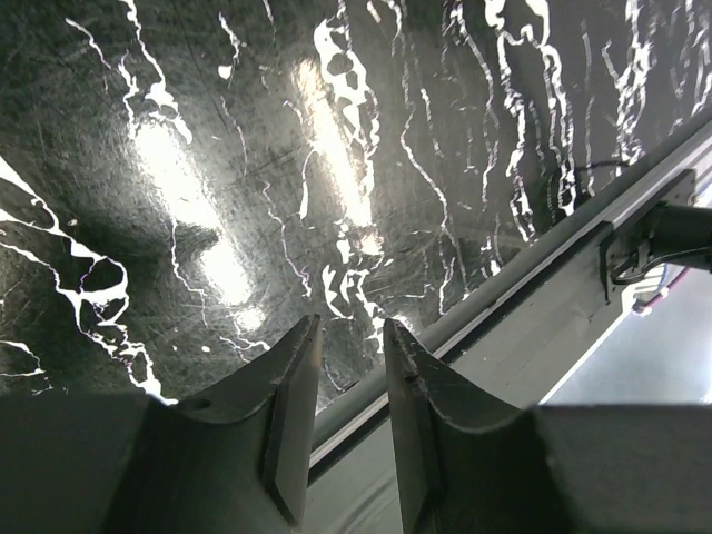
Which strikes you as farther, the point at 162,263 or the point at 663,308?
the point at 663,308

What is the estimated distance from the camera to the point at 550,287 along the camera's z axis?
0.391 metres

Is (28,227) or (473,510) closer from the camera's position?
(473,510)

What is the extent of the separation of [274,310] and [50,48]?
0.482 ft

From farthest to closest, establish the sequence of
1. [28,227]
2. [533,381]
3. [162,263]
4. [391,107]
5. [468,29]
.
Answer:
[533,381], [468,29], [391,107], [162,263], [28,227]

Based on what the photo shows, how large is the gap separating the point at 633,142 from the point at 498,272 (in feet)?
0.723

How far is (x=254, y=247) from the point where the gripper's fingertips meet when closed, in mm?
94

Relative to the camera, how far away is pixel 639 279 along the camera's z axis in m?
0.450

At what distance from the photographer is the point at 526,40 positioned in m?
0.303

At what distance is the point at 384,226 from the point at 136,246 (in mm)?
139

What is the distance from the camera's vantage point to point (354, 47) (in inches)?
9.01

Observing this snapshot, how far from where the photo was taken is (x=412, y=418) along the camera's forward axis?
0.241 ft

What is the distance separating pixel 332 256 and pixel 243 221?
57 millimetres

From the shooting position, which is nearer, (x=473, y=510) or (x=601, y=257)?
(x=473, y=510)

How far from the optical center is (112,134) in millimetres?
176

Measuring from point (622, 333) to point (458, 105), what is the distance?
378 millimetres

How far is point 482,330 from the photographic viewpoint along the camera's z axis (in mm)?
352

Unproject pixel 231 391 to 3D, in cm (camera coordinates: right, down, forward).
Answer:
(-2.4, 2.3, 8.2)

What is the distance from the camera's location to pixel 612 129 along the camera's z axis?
39.6 centimetres

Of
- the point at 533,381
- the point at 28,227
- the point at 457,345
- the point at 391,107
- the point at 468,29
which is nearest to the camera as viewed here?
the point at 28,227

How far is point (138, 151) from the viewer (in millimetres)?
182

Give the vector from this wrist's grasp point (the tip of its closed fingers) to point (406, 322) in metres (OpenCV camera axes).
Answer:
(0.035, 0.016, 0.148)

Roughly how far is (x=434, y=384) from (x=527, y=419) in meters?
0.056

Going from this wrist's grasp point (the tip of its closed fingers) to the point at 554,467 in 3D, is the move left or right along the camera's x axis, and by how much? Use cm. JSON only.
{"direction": "right", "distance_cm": 1.6}

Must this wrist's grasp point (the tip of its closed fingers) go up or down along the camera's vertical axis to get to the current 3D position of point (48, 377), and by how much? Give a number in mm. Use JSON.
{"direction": "down", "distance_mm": 26}

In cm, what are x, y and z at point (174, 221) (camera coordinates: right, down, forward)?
(-8.4, -2.2, 19.7)

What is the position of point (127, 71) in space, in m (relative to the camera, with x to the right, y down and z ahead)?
(-0.093, -0.081, 0.174)
